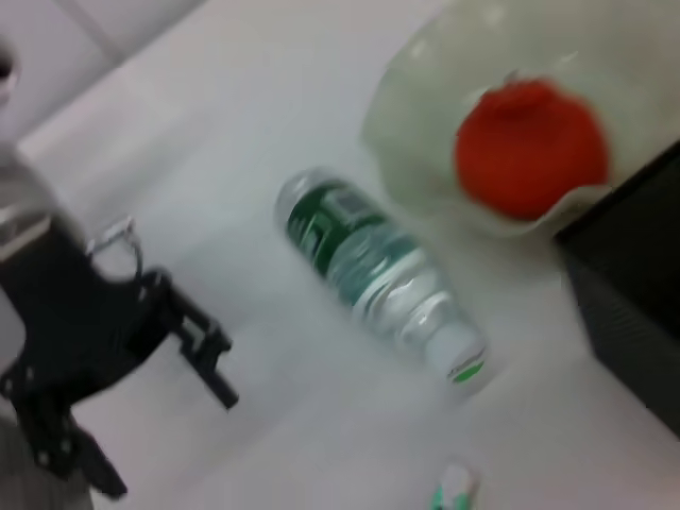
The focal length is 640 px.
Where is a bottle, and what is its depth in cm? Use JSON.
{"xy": [376, 268], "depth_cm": 35.7}
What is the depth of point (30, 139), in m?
0.750
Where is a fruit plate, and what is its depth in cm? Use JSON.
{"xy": [608, 52], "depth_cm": 44.1}
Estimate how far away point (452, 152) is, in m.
0.413
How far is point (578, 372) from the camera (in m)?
0.334
